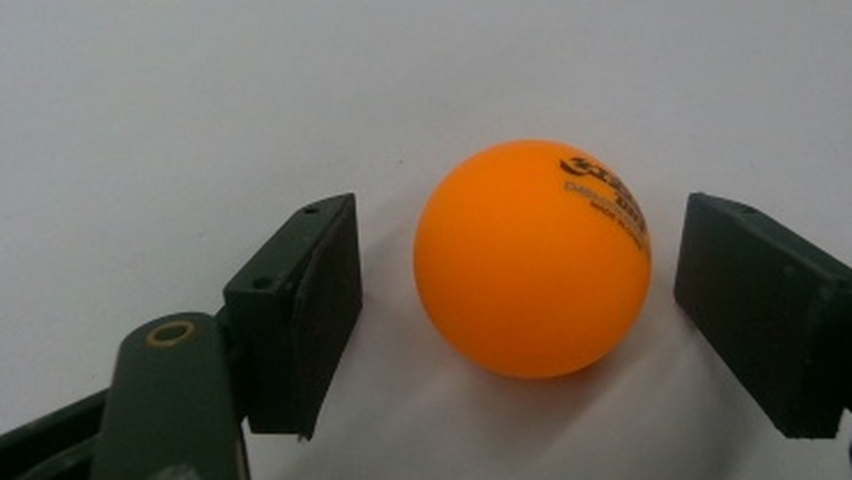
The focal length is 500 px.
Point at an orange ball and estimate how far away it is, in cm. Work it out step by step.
Pixel: (533, 246)
Edge pixels: (427, 312), (637, 207)
Size in the image = √((637 - 427)² + (312 - 207)²) = 235 px
Real size ≈ 3.7 cm
Distance = focal length · real size / size in the image = 500 · 3.7 / 235 = 7.9 cm
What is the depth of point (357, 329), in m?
0.103
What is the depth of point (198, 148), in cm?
12.7
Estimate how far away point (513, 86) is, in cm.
13.4
